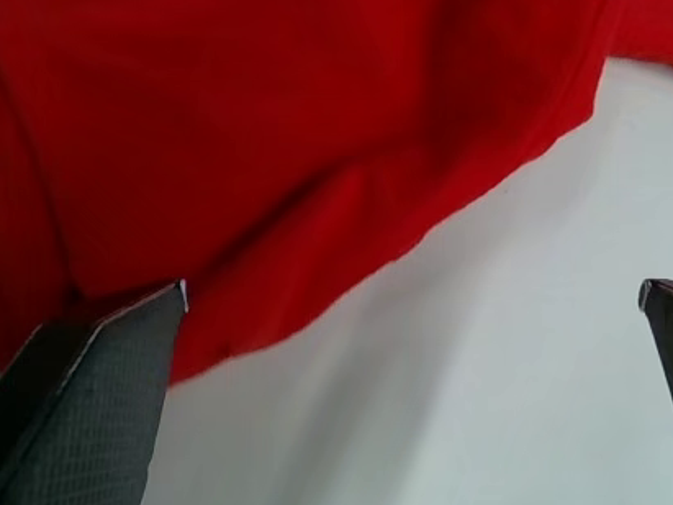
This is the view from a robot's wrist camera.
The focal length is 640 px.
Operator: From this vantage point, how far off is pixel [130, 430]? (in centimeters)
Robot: 8.1 centimeters
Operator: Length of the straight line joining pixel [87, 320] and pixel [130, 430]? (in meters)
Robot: 0.015 meters
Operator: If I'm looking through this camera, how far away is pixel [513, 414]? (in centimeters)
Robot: 14.4 centimeters
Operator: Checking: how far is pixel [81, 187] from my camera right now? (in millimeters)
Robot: 119 millimeters
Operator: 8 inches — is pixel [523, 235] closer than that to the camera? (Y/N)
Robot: Y
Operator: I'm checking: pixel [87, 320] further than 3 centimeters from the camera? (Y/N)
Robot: Y
